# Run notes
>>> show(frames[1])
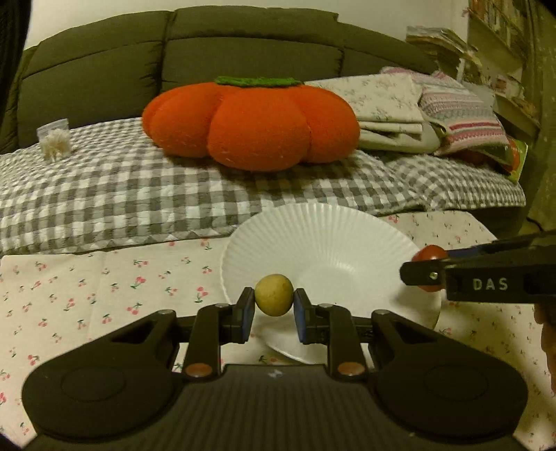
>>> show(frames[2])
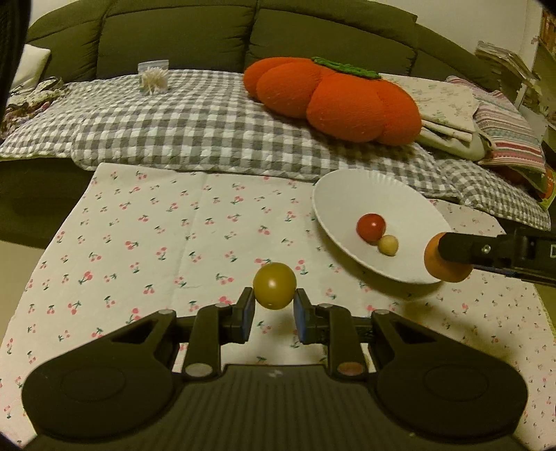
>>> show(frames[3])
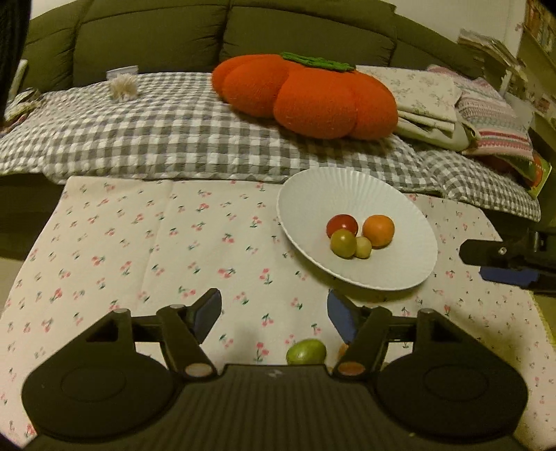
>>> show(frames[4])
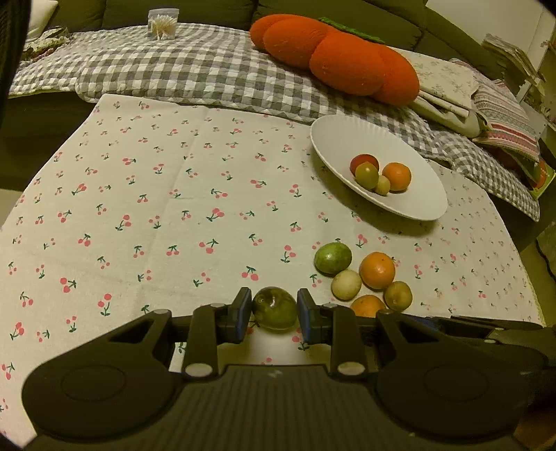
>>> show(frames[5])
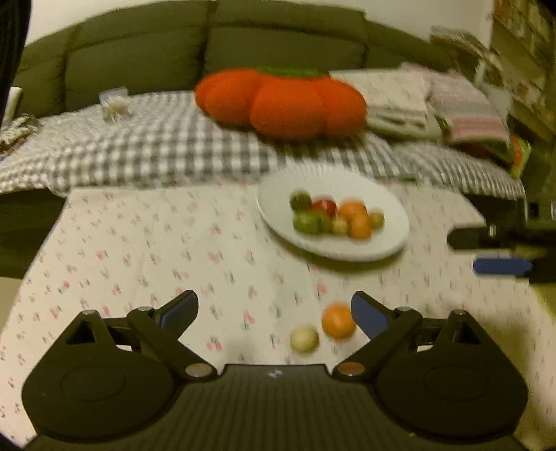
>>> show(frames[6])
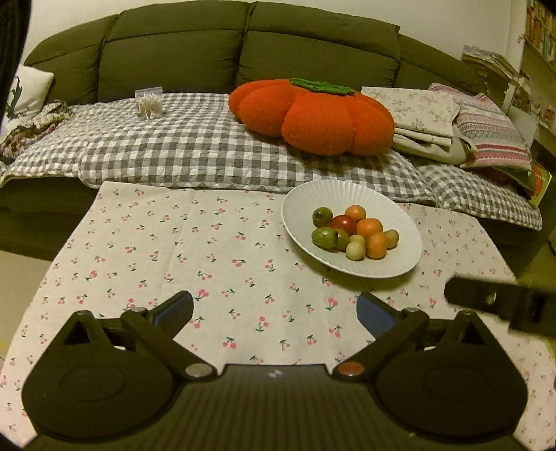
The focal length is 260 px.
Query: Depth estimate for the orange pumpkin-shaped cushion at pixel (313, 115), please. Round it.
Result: roughly 40 centimetres
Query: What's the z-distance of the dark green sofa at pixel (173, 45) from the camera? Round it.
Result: roughly 70 centimetres
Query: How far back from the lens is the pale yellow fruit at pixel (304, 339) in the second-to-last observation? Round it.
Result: roughly 21 centimetres
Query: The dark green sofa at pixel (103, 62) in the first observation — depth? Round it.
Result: roughly 53 centimetres
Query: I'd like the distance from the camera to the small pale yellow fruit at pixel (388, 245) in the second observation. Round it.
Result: roughly 29 centimetres
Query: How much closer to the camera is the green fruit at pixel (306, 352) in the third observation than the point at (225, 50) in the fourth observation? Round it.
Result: 18 centimetres
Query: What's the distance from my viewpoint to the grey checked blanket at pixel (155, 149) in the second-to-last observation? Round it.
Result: roughly 39 centimetres
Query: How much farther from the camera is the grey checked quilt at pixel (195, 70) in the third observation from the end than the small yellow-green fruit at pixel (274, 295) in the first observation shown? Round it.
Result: 19 centimetres
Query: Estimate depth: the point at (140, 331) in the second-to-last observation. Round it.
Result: roughly 8 centimetres
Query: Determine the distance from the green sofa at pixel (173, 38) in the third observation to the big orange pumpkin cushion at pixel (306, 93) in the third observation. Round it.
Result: roughly 62 centimetres
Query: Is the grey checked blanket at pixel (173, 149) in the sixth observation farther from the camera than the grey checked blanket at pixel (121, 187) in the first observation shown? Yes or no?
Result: yes
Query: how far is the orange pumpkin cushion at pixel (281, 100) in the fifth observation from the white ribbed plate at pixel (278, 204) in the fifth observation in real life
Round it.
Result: roughly 18 centimetres
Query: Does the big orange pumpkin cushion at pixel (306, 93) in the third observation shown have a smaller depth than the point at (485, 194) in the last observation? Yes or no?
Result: yes
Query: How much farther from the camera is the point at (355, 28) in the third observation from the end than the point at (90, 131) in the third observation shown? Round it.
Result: 32 centimetres
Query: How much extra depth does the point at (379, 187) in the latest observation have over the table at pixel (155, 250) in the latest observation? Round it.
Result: roughly 14 centimetres
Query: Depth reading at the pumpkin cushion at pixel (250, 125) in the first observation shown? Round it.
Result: roughly 28 centimetres
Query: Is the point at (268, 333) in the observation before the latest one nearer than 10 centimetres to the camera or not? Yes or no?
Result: no
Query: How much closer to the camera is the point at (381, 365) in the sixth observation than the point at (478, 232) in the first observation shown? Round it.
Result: 29 centimetres
